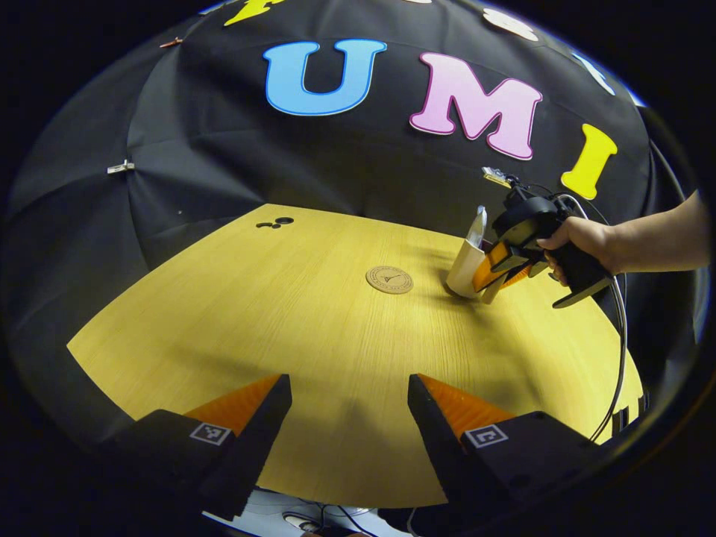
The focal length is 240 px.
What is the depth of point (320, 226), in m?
0.62
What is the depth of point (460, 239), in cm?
68.9
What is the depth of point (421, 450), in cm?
16.1
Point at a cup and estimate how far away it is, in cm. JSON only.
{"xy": [466, 270], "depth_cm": 38.7}
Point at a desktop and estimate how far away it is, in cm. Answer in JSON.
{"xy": [294, 321], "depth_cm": 31.9}
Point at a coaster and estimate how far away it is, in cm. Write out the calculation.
Position in the image: (389, 280)
Edge pixels: (366, 280), (412, 280)
Apparent span = 412 - 366 = 46 px
Actual span ≈ 9.2 cm
Distance = focal length × actual span / apparent span = 240 × 9.2 / 46 = 48.0 cm
